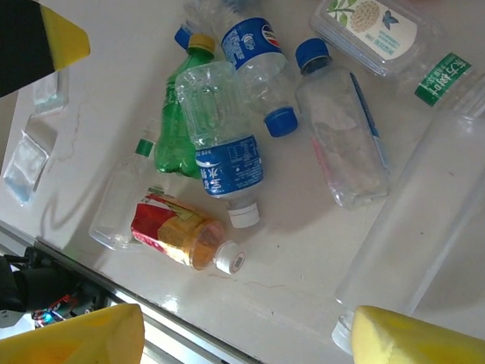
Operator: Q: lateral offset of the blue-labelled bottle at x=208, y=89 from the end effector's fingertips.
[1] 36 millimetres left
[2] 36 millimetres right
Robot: [1]
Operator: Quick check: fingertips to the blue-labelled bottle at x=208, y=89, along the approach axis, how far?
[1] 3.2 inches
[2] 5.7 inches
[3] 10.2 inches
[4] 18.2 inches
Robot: [3]
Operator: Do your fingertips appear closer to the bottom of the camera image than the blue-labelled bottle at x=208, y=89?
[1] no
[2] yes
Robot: [2]
